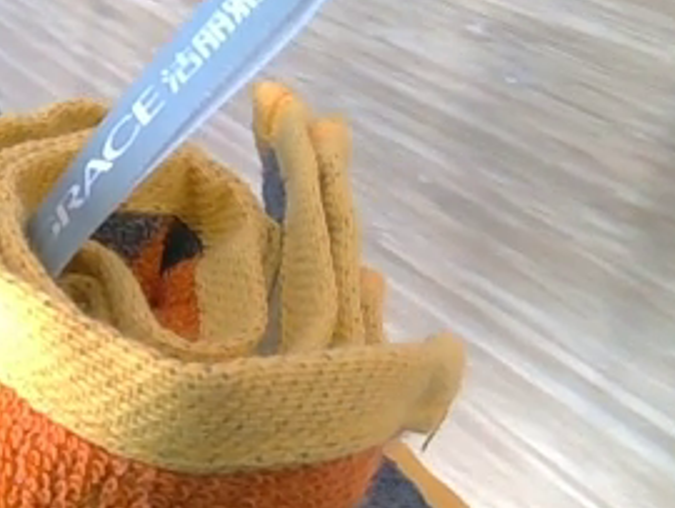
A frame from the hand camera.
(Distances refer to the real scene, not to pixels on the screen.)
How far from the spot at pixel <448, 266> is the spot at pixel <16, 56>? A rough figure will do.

About 31 cm.

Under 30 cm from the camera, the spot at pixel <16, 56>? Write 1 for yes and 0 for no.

0

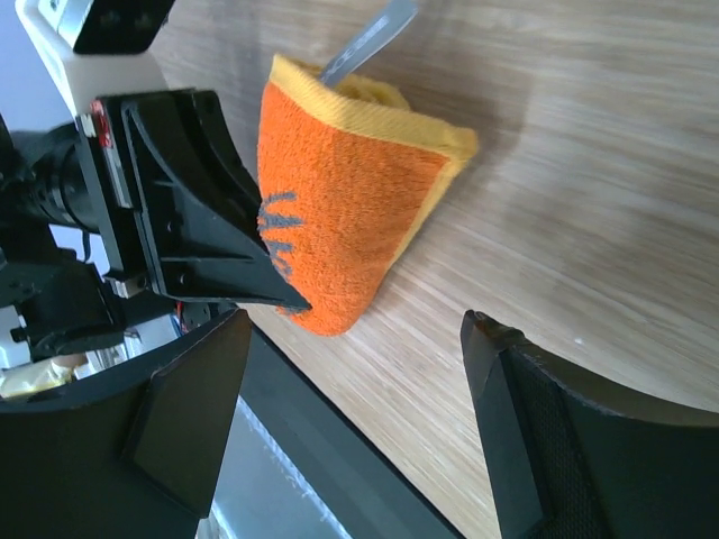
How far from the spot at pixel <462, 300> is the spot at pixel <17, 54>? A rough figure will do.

About 65 cm.

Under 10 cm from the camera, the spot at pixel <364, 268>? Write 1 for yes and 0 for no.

0

